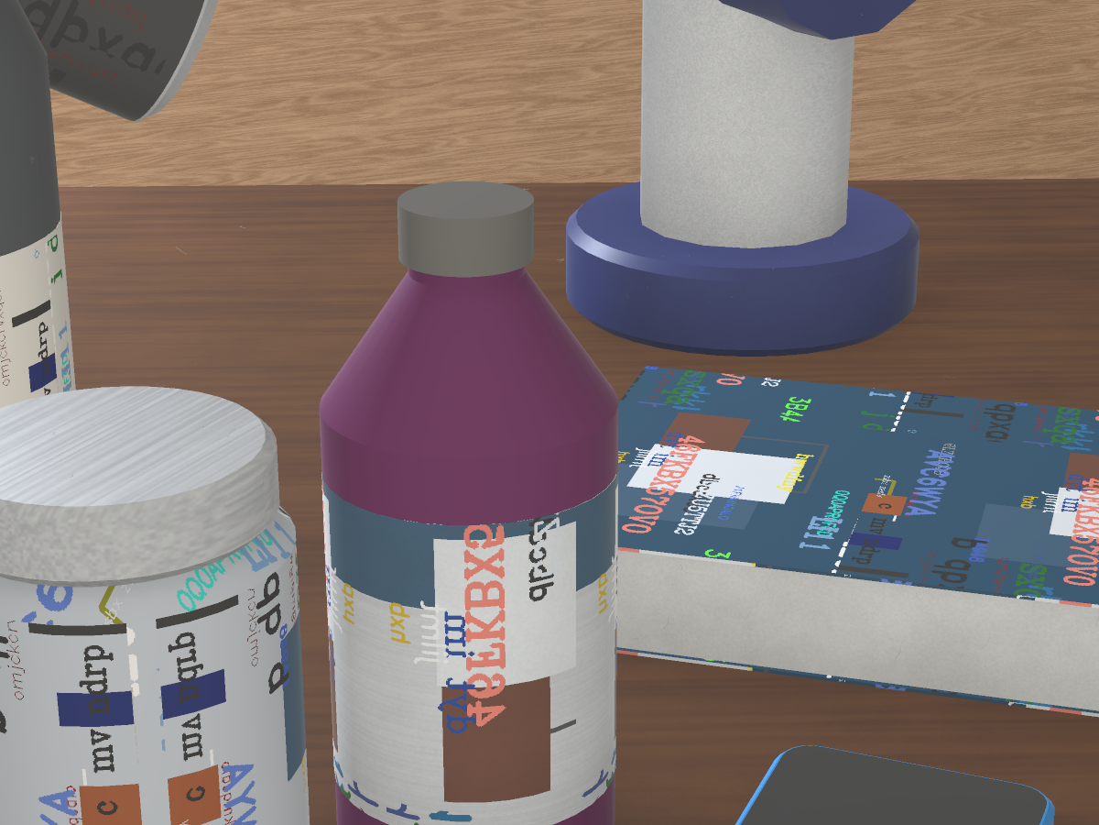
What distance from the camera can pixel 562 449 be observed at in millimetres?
493

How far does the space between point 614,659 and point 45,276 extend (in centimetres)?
15.7

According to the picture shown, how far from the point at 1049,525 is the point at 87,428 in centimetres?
31.6

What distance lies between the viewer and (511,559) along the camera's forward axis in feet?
1.626

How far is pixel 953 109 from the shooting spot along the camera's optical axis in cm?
420.4

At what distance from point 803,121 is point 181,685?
51.5 centimetres

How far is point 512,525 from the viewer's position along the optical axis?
1.616ft

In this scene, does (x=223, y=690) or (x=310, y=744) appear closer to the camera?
(x=223, y=690)

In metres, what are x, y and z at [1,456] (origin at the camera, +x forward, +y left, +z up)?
(0.403, 0.097, -0.008)

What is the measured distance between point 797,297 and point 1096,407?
11.7 centimetres

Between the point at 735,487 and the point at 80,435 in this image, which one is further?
the point at 735,487

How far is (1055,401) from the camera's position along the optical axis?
32.18 inches

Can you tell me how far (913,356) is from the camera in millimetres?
862

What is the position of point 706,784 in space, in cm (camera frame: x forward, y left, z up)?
(57.0, -3.9, -9.3)

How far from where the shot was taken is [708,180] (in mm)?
866

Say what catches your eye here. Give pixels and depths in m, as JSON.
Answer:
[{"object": "bottle", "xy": [471, 538], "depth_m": 0.492}]

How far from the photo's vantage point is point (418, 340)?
0.493 m
